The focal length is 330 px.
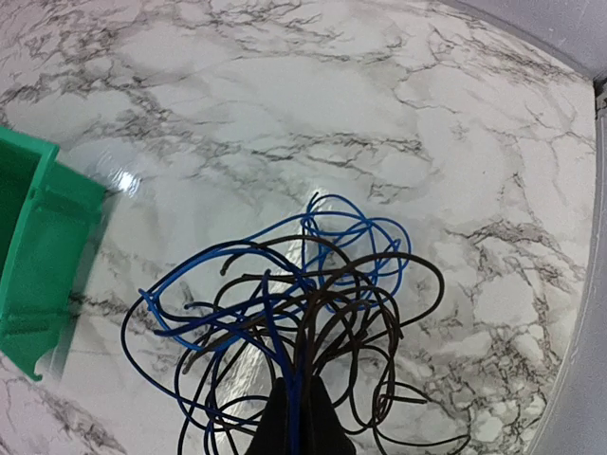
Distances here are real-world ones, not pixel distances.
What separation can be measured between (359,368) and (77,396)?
0.232 metres

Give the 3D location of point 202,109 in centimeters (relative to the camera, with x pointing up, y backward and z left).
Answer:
(9.3, -24.6, 7.5)

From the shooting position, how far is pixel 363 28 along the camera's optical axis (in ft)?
0.826

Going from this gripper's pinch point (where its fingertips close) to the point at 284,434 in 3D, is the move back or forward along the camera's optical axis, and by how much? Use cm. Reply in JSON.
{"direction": "back", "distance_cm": 3.0}

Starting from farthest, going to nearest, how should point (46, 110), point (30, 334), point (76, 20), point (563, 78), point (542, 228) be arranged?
point (76, 20), point (46, 110), point (563, 78), point (542, 228), point (30, 334)

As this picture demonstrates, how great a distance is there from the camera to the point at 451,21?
0.249 meters

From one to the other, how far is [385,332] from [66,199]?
233 millimetres

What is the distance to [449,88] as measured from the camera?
0.234 metres

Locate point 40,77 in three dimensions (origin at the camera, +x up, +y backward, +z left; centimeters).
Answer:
(17.7, -28.1, 30.6)

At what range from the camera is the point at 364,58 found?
24.5 centimetres

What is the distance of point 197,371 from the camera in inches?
8.12

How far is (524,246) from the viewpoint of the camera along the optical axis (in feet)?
0.672

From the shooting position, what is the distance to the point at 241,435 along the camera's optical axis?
196 mm

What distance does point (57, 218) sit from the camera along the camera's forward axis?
188mm

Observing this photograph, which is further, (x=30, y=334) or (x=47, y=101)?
(x=47, y=101)

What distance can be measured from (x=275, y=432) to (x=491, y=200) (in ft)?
0.730

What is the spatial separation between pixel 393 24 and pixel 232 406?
339mm

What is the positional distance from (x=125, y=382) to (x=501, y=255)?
296 mm

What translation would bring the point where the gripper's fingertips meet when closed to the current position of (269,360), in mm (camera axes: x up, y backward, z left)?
(-37, -109, 18)

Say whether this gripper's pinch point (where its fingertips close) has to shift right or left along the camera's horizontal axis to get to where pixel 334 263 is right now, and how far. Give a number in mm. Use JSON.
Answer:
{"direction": "right", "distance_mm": 24}

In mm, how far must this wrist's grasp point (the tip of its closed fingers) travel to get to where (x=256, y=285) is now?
125

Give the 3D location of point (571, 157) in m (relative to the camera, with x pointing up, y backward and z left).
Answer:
(0.060, -0.214, -0.245)

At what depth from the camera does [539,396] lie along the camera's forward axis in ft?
0.591

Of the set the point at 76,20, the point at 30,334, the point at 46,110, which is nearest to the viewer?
the point at 30,334

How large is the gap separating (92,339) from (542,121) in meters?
0.423

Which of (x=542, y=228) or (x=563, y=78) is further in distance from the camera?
(x=563, y=78)
